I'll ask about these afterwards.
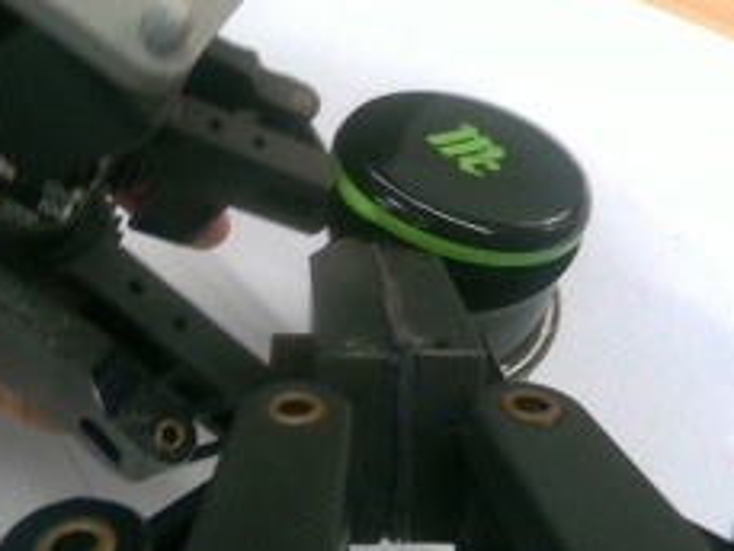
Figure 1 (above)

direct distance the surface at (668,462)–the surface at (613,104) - 143 millimetres
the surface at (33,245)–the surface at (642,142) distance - 231 millimetres
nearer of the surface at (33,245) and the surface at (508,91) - The surface at (33,245)
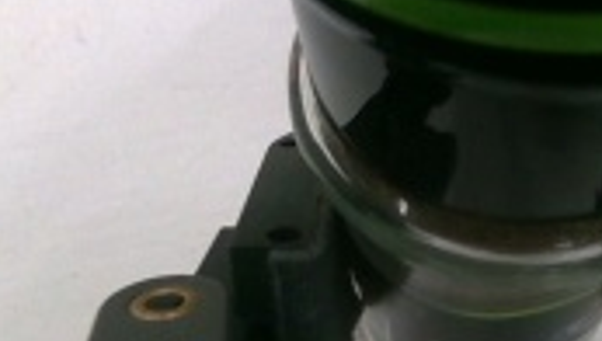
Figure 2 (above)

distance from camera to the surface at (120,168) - 163 millimetres
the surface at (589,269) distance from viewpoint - 59 millimetres
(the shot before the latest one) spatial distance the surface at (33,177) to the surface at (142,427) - 36 millimetres
